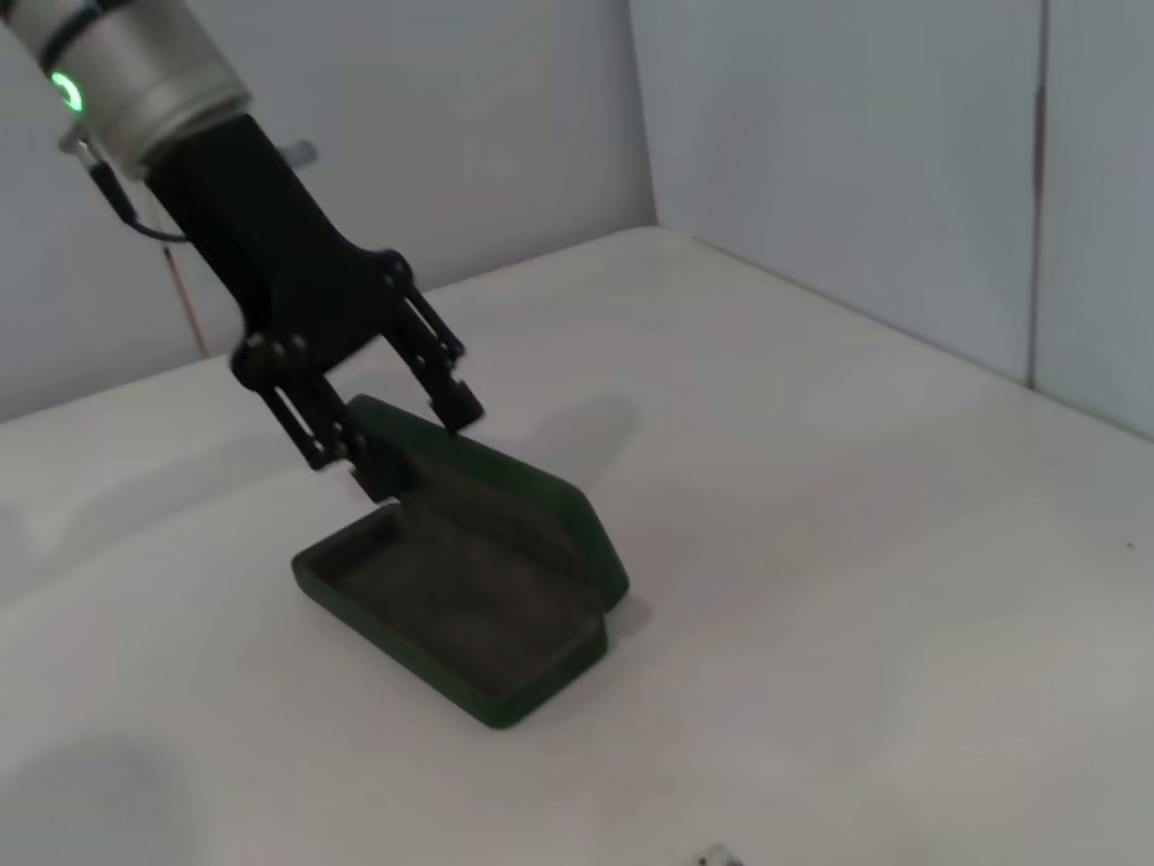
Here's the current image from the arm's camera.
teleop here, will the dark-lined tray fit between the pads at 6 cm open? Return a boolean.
False
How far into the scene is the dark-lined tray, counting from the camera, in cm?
49.1 cm
